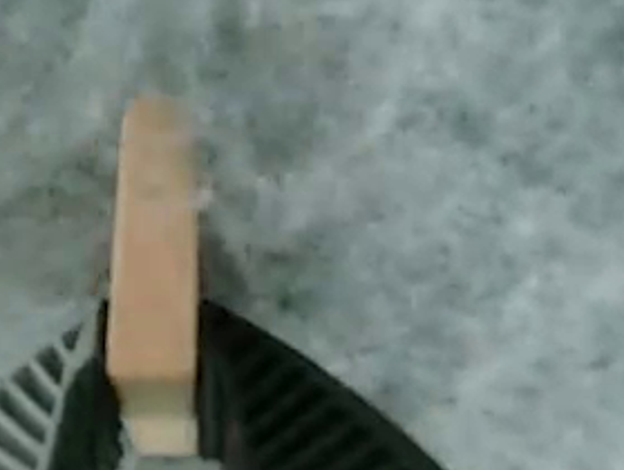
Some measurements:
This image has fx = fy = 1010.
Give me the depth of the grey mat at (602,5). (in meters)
0.114 m
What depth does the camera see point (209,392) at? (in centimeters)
10.9 cm
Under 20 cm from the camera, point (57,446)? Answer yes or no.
yes
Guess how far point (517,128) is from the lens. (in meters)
0.119 m
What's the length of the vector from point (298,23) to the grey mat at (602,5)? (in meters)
0.033 m
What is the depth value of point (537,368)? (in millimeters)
129 mm
